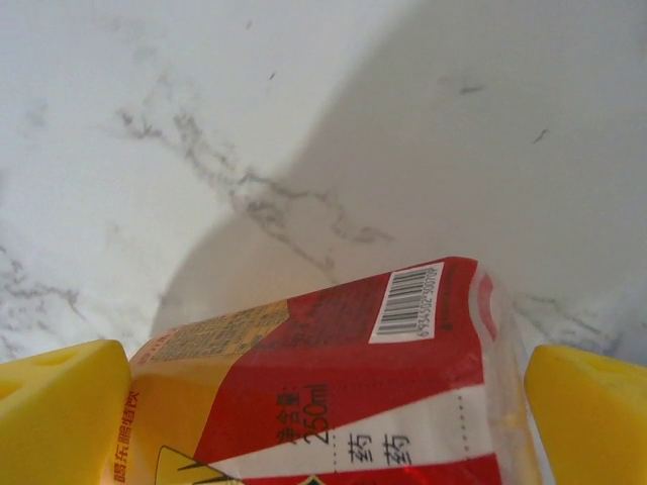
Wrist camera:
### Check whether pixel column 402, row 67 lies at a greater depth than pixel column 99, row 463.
Yes

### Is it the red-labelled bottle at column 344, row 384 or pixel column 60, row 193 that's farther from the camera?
pixel column 60, row 193

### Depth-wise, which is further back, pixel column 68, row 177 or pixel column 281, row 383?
pixel column 68, row 177

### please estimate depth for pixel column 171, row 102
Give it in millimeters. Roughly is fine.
128

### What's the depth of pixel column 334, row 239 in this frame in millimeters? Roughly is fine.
128

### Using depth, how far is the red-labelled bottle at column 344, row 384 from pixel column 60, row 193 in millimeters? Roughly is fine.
127

